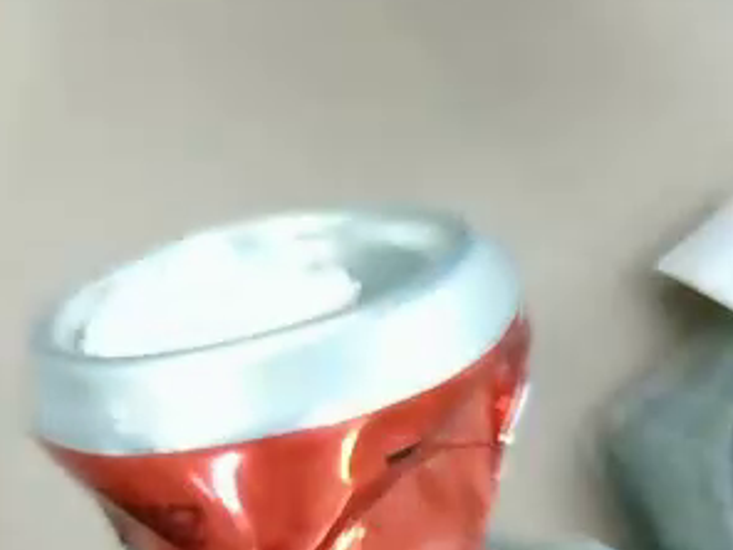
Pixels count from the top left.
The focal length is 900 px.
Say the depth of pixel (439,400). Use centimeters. Approximately 9.0 cm.
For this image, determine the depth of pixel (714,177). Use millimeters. The depth is 579 mm.
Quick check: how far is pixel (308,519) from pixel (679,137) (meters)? Roughly 0.545 m.
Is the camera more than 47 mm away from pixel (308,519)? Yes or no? yes
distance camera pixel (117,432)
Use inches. 3.2 in from the camera.
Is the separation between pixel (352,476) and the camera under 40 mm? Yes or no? no
